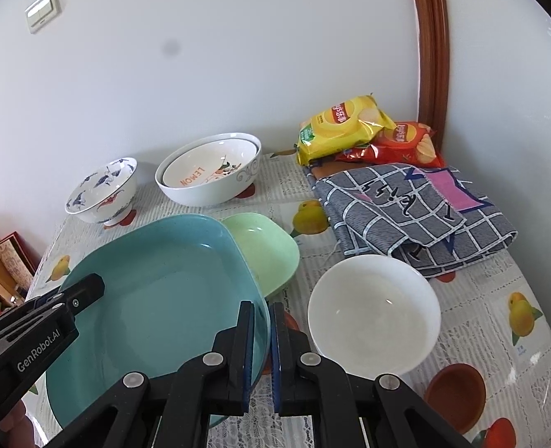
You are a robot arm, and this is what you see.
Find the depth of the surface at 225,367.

6.8cm.

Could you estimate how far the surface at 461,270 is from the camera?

26.6cm.

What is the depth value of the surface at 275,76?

46.2cm.

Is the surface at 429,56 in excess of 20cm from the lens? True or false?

True.

